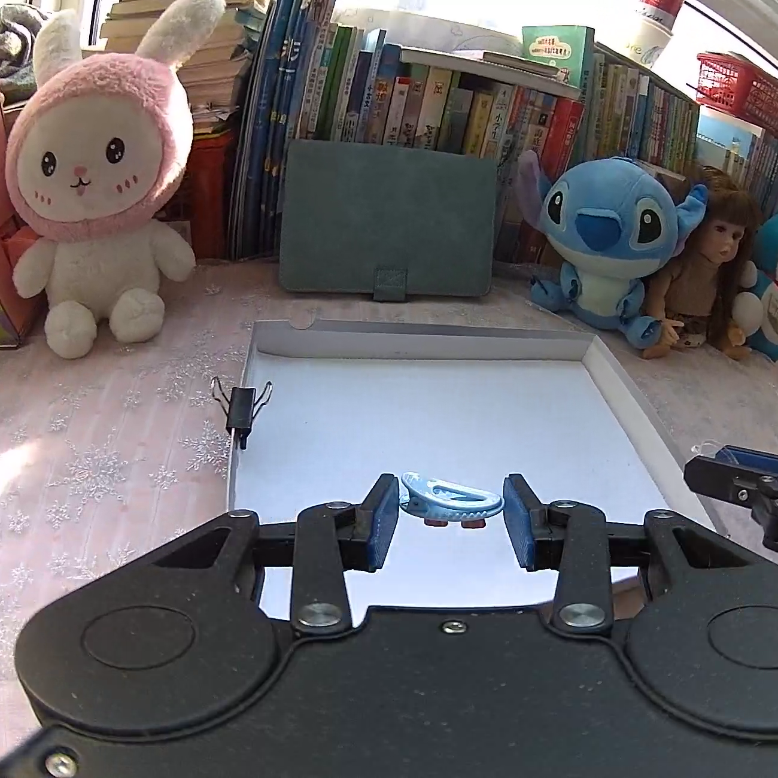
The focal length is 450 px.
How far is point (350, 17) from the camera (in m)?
0.447
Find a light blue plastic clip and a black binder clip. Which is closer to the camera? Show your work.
Light blue plastic clip: at (451, 500), depth ~ 15.3 cm
Black binder clip: at (242, 407), depth ~ 23.9 cm
Compare the depths: 15.3 < 23.9
Answer: light blue plastic clip
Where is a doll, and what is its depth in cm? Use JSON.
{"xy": [711, 270], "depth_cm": 48.0}
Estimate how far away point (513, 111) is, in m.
0.433
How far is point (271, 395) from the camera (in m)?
0.294
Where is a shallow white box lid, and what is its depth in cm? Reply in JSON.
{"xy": [613, 383], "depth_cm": 37.6}
